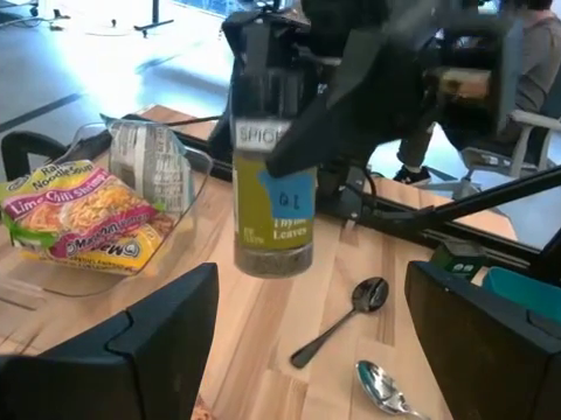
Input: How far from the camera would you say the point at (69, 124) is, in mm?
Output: About 2333 mm.
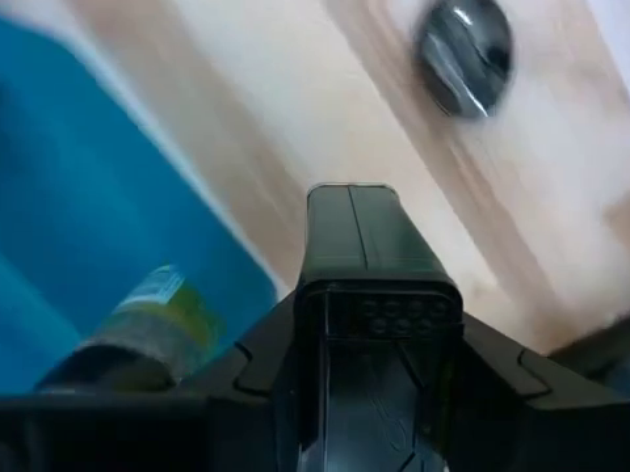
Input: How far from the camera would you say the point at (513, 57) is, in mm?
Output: About 177 mm.
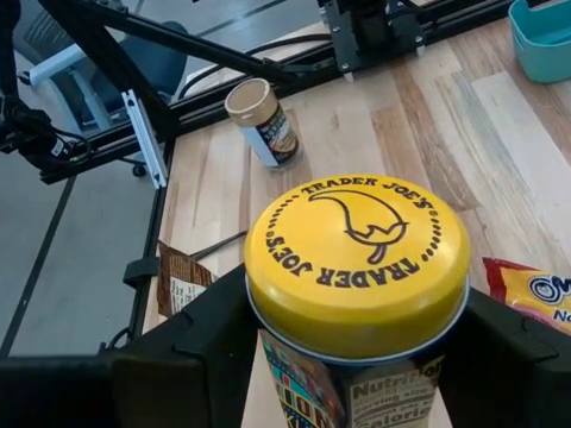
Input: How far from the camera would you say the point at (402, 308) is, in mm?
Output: About 65 mm.
